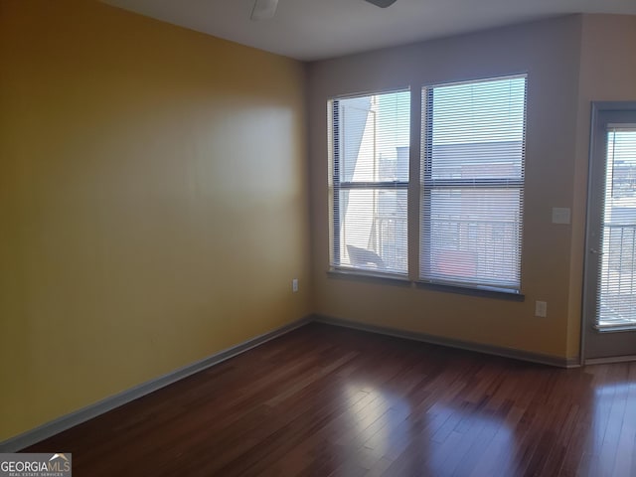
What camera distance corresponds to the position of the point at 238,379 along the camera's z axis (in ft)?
11.5

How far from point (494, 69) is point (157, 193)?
268 cm

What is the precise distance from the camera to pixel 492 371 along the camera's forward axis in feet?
11.5

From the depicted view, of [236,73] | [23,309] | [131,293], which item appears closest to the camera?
[23,309]

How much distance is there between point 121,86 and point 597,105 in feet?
10.7

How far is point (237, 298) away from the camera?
3.95 m

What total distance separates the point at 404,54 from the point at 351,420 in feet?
9.73

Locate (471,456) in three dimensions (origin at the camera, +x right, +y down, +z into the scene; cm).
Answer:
(80, 114, 245)

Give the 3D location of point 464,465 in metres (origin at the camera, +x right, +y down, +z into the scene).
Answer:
(0.74, 1.15, 2.37)

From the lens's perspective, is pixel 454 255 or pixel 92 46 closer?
pixel 92 46

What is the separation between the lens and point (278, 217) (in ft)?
14.3

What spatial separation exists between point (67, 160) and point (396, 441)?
97.6 inches

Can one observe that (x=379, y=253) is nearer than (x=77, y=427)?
No

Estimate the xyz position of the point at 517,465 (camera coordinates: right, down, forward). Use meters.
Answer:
(1.01, 1.15, 2.37)

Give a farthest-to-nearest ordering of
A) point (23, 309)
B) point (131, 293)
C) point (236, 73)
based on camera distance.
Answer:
point (236, 73), point (131, 293), point (23, 309)

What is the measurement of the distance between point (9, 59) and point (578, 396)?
12.9 feet

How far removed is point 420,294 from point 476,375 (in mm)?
899

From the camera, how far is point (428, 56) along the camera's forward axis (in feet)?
12.7

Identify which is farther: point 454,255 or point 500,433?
point 454,255

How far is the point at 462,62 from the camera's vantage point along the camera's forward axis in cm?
372

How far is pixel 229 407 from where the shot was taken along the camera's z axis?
9.98 ft

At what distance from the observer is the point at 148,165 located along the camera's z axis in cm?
320

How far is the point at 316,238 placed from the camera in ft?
15.6
